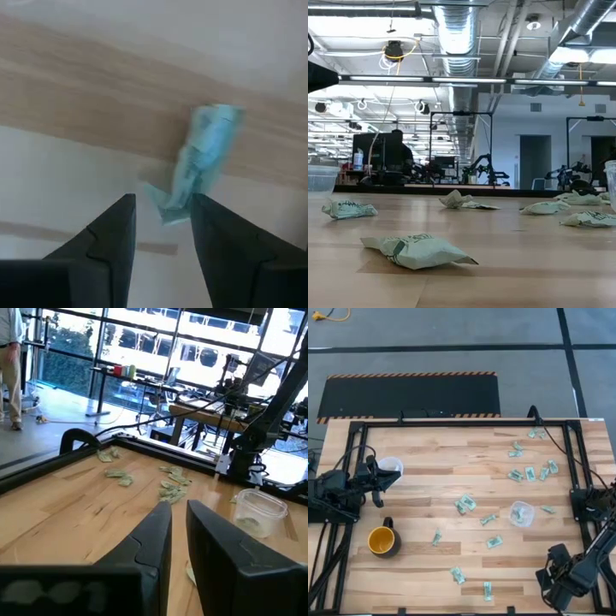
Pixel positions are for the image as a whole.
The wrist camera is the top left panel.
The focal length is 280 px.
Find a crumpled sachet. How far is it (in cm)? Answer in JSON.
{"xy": [164, 205], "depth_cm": 11.7}
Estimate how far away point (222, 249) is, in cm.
7.6
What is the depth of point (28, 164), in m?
0.10
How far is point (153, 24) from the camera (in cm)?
9.7
